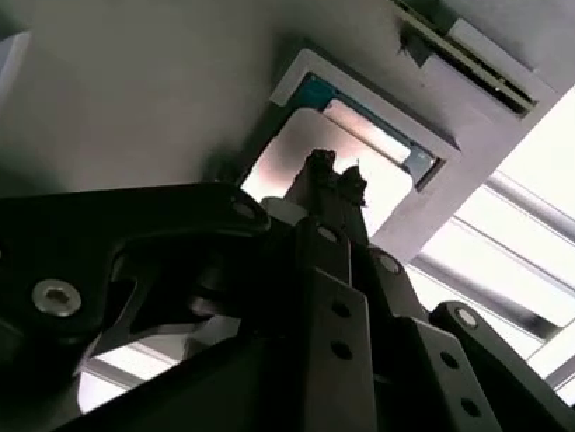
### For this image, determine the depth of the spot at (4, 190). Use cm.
about 18.7 cm

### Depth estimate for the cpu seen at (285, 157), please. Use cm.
about 16.5 cm

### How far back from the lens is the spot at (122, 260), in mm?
about 92 mm

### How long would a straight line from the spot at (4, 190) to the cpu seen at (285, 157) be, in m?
about 0.098 m

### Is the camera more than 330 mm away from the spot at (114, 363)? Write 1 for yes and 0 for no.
0

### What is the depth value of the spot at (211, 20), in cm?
about 15.9 cm

